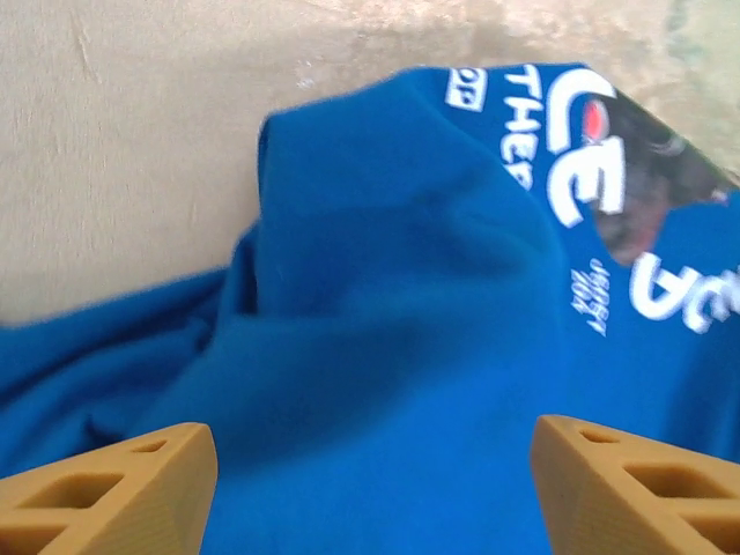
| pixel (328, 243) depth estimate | 137 mm |
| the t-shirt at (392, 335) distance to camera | 130 mm |
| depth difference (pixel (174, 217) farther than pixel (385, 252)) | 23 mm |
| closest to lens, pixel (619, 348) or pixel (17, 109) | Pixel (17, 109) |
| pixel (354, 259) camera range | 137 mm |
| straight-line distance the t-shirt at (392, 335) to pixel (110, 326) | 89 mm |
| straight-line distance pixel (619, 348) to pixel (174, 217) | 191 mm |
